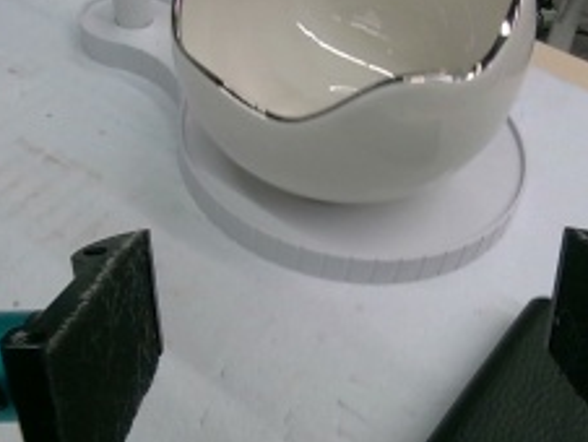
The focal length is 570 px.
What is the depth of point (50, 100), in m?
0.28
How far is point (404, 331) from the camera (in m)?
0.22
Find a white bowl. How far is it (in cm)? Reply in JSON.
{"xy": [300, 66], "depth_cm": 25.7}
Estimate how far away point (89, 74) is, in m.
0.30
